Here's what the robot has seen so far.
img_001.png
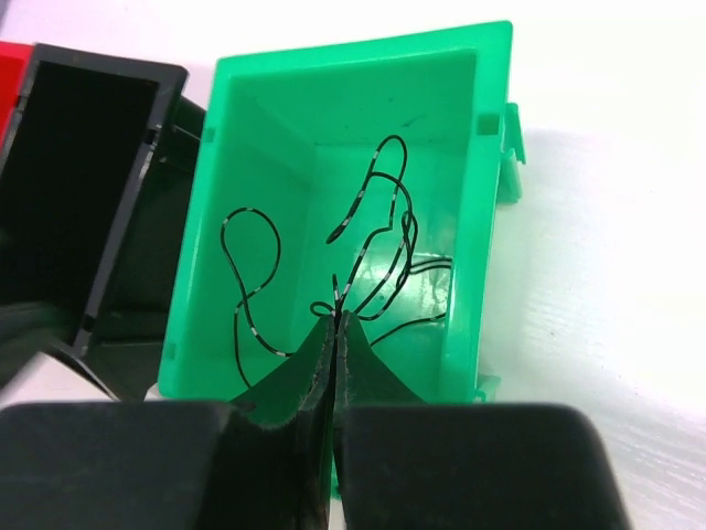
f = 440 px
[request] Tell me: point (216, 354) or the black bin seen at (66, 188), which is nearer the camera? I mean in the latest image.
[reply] point (216, 354)
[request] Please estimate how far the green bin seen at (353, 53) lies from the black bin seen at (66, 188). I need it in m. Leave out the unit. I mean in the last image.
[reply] 0.214
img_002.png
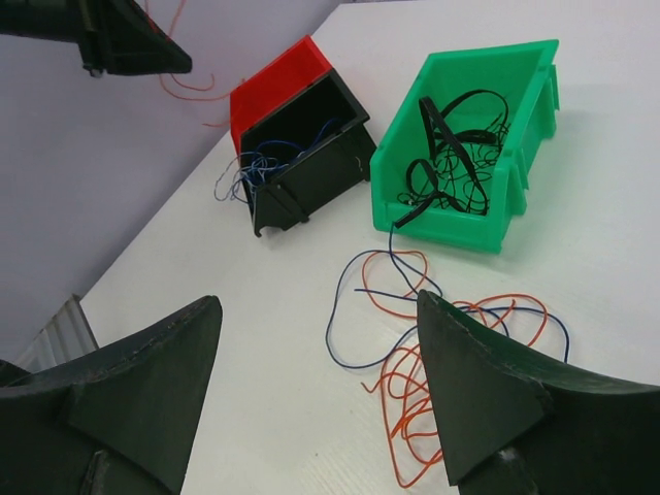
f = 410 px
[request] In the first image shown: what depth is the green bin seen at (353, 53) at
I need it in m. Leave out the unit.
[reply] 0.157
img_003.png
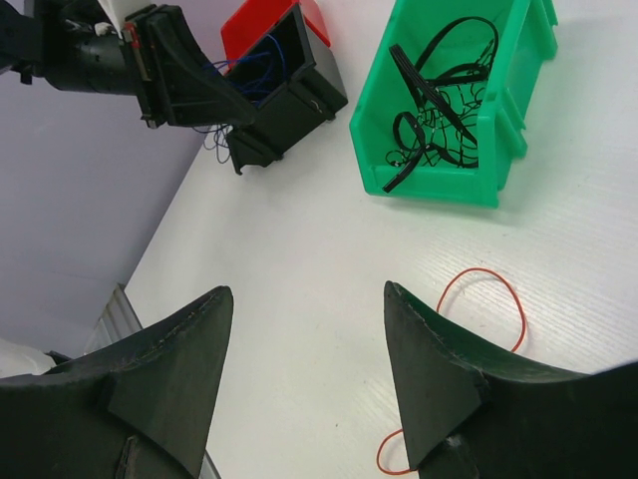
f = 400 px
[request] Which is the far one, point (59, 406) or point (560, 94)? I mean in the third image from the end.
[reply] point (560, 94)
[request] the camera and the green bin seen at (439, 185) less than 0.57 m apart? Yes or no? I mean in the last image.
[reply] yes
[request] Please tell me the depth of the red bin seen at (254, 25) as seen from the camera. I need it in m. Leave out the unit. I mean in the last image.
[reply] 0.582
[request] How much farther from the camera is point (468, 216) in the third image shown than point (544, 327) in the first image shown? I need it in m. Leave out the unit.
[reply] 0.131
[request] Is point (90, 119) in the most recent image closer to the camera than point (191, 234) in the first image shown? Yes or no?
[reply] no
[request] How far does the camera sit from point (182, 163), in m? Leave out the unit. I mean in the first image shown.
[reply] 0.208
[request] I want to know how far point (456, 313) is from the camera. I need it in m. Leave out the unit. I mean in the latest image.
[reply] 0.300
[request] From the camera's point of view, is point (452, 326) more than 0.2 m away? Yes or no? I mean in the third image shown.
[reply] no
